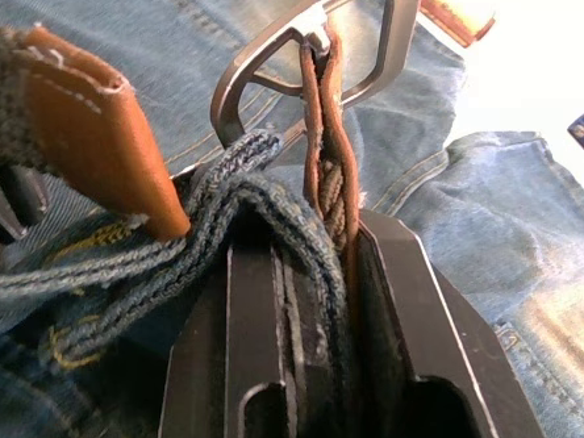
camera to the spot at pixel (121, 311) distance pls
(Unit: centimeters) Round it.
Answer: 8
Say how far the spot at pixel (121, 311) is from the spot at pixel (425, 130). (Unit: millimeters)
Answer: 234
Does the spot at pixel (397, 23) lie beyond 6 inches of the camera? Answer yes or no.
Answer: No
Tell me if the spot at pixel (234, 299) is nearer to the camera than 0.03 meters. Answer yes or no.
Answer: No
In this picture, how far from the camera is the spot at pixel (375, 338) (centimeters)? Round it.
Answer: 7
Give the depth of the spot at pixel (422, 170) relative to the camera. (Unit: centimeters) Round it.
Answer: 27
